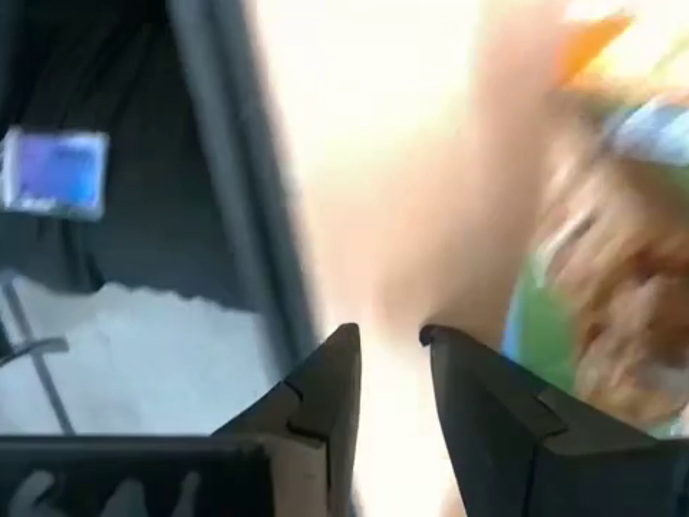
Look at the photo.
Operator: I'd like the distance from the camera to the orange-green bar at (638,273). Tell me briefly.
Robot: The orange-green bar at (638,273) lies at roughly 0.100 m from the camera.
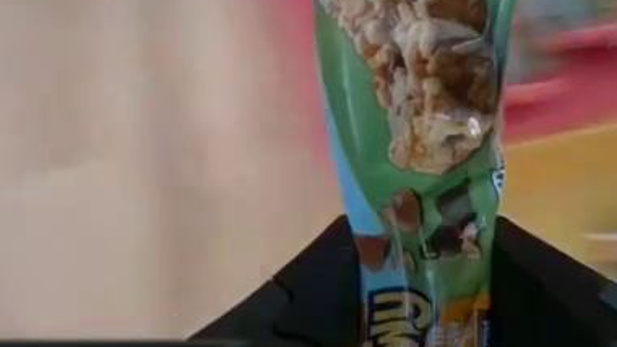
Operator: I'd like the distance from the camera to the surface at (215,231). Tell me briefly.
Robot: The surface at (215,231) lies at roughly 0.270 m from the camera.
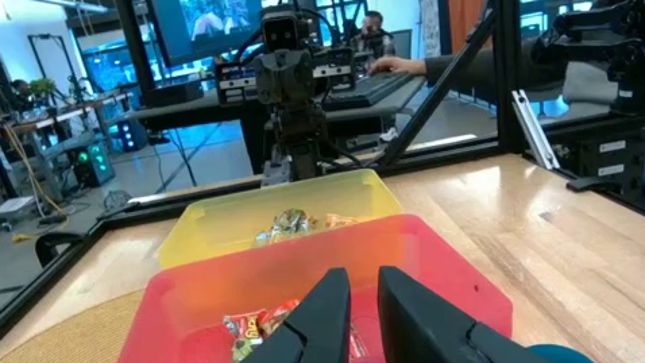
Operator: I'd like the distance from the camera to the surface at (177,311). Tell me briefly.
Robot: The surface at (177,311) lies at roughly 0.406 m from the camera.
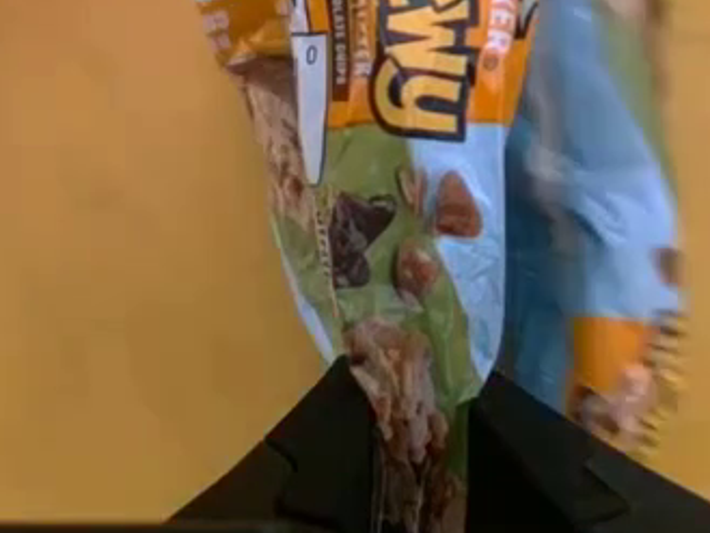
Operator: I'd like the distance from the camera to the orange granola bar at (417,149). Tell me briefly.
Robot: The orange granola bar at (417,149) lies at roughly 0.083 m from the camera.
